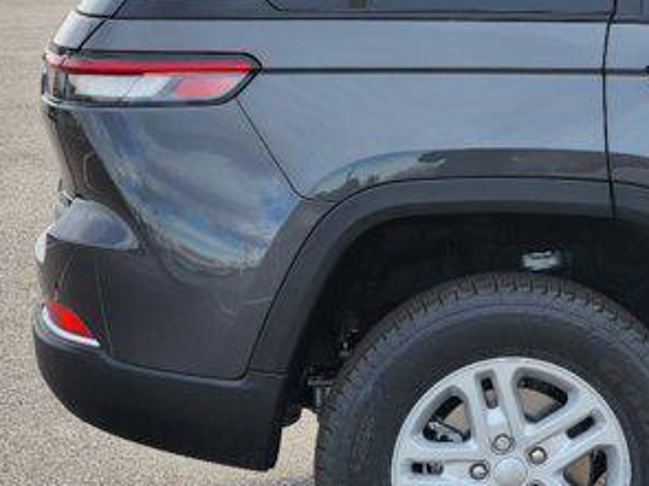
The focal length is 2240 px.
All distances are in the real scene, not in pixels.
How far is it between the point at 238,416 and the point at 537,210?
745mm

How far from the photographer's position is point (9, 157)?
13336 mm

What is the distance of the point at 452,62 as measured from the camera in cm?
447

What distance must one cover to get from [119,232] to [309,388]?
22.3 inches

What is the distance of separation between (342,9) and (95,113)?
1.84ft

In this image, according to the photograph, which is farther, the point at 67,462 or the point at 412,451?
the point at 67,462

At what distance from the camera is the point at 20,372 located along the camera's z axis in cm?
742

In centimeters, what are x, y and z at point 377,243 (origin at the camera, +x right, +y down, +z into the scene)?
(11, 0, 469)

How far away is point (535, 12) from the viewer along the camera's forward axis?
451 cm

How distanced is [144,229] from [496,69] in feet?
2.60

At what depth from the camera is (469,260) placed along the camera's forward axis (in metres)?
4.78

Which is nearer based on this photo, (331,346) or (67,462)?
(331,346)

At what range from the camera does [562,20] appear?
449 centimetres

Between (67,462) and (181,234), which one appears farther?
(67,462)

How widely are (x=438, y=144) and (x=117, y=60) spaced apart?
0.70 meters

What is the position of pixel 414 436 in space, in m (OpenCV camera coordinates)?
(0.18, 0.39, 4.50)

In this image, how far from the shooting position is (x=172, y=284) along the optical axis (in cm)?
459

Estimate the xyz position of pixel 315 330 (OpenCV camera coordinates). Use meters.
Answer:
(-0.02, 0.19, 4.75)

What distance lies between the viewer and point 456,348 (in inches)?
175

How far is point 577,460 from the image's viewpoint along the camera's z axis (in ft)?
14.8

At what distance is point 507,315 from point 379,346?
0.26 meters
